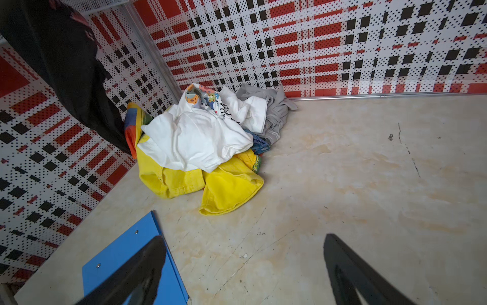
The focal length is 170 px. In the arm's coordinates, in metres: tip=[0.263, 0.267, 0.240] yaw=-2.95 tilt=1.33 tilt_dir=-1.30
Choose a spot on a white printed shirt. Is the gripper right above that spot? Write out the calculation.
White printed shirt: at (200, 137)
Spot straight below the gripper: below the picture
Offset right in the picture ≈ -0.133 m
Offset up in the picture ≈ 0.266 m
Picture right, in the arm's axes = (cos(yaw), sin(yaw)) = (cos(-2.95), sin(-2.95)) = (-0.982, -0.190)
Picture up, in the arm's axes = (-sin(yaw), cos(yaw)) = (0.190, -0.982)
Move = offset right × picture right + offset up × picture up = -0.133 × (-0.982, -0.190) + 0.266 × (0.190, -0.982) = (0.181, -0.236) m
Goal = tip + move = (0.263, 0.267) + (0.181, -0.236) = (0.444, 0.031) m
Length of the move = √(0.181² + (-0.236)²) = 0.297 m
Lined up (within 0.02 m)? 0.297 ≥ 0.02, so no
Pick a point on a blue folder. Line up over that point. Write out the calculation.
Blue folder: at (118, 254)
Spot straight below the gripper: below the picture
Offset right in the picture ≈ -0.348 m
Offset up in the picture ≈ 0.099 m
Picture right, in the arm's axes = (cos(yaw), sin(yaw)) = (cos(-2.95), sin(-2.95)) = (-0.982, -0.190)
Picture up, in the arm's axes = (-sin(yaw), cos(yaw)) = (0.190, -0.982)
Move = offset right × picture right + offset up × picture up = -0.348 × (-0.982, -0.190) + 0.099 × (0.190, -0.982) = (0.361, -0.031) m
Goal = tip + move = (0.263, 0.267) + (0.361, -0.031) = (0.624, 0.236) m
Length of the move = √(0.361² + (-0.031)²) = 0.362 m
Lined up before the move (within 0.02 m)? 0.362 ≥ 0.02, so no
